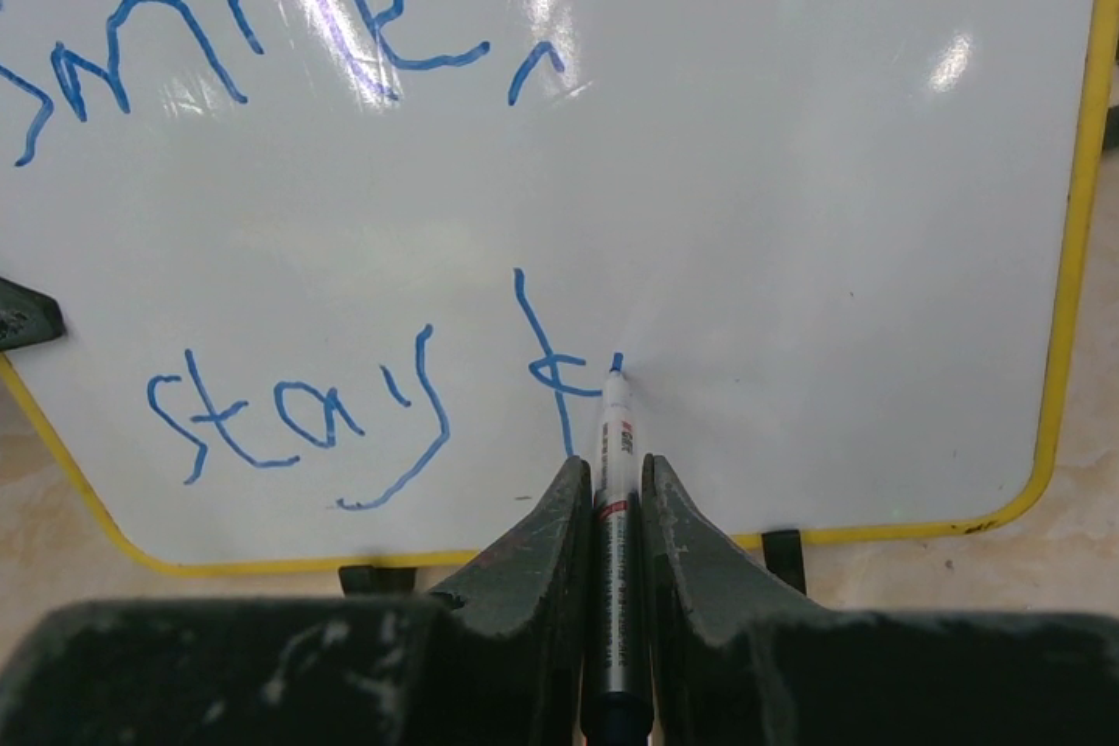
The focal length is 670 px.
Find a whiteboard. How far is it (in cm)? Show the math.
Pixel: (381, 205)
Opposite edges: (22, 284), (1057, 284)
Size in the image = 1057 − 22 = 1035 px
Real size ≈ 32.4 cm
Depth = focal length × real size / size in the image = 670 × 32.4 / 1035 = 21.0 cm
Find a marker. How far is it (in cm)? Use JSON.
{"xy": [614, 683], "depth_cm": 8.4}
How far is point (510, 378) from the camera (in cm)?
22.0
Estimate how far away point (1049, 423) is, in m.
0.206
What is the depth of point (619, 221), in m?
0.192
